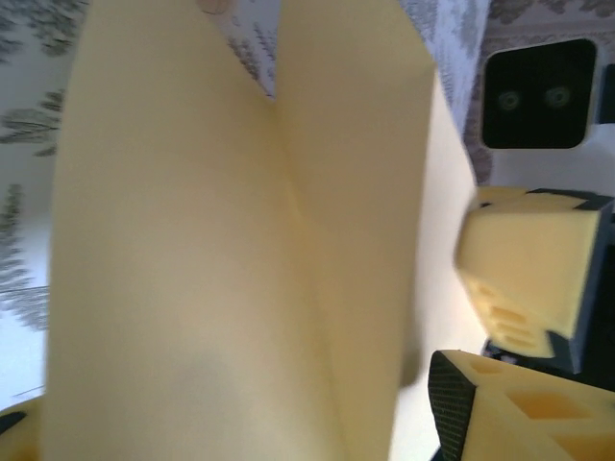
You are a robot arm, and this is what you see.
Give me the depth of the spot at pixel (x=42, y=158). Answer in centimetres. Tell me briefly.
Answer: In camera coordinates, the spot at pixel (x=42, y=158) has a depth of 11.5 centimetres.
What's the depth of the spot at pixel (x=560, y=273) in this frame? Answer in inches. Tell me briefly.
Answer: The depth of the spot at pixel (x=560, y=273) is 3.7 inches.
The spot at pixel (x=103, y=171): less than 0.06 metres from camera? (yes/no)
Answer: No
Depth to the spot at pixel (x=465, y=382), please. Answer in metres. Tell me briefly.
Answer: Along the camera's viewing axis, the spot at pixel (x=465, y=382) is 0.073 metres out.
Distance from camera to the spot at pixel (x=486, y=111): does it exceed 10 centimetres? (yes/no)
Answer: Yes
